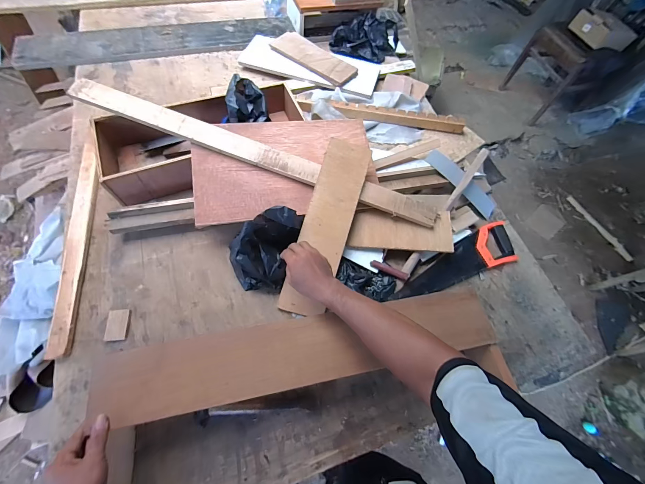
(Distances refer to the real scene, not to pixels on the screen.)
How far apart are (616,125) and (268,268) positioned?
106.66 inches

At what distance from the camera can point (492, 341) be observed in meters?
0.59

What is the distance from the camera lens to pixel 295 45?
1.07 metres

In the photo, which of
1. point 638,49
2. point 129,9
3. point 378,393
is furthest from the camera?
point 638,49

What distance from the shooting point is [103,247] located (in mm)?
730

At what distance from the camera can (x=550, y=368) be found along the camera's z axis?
68.8 centimetres

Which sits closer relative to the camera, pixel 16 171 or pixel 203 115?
pixel 203 115

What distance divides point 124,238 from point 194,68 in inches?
28.15

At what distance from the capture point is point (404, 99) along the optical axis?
97.9cm

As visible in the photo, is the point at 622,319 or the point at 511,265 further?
the point at 622,319

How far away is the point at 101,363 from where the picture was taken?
0.50m

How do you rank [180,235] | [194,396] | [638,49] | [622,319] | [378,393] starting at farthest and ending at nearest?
[638,49], [622,319], [180,235], [378,393], [194,396]

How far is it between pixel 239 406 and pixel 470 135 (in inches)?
42.35

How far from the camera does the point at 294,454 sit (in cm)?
57.5

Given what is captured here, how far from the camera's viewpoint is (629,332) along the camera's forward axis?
58.17 inches

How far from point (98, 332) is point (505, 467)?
76.2 cm

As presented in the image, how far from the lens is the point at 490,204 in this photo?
0.87 m

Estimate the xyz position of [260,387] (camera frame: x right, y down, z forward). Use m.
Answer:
(-0.114, 0.268, 0.524)

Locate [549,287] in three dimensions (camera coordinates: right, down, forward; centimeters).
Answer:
(62.2, 12.5, 77.8)

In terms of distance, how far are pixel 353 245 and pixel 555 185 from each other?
1957 millimetres

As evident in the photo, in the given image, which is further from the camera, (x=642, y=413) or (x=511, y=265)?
(x=642, y=413)

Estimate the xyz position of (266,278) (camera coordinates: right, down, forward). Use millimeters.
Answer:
(-133, 87, 679)

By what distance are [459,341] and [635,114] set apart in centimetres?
250.9
